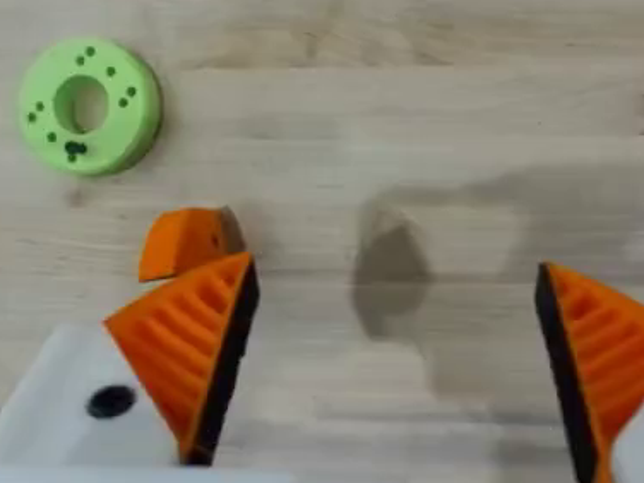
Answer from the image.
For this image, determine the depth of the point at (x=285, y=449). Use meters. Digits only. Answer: 0.411
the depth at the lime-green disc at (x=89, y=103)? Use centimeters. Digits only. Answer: 42.8
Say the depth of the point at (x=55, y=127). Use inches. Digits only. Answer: 16.4
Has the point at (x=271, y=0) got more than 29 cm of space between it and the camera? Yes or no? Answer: Yes
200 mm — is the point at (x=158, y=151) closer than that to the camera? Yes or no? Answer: No
